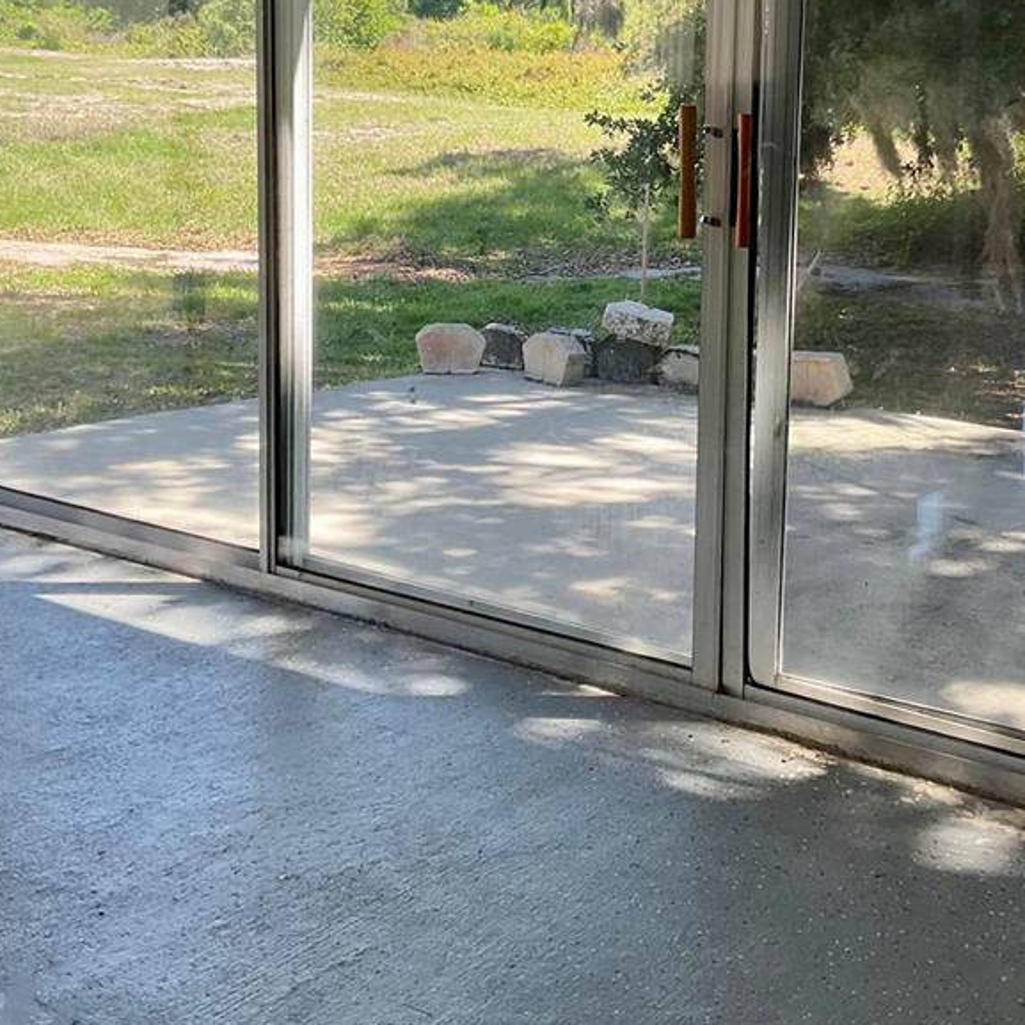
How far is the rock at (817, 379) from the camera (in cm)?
683.1
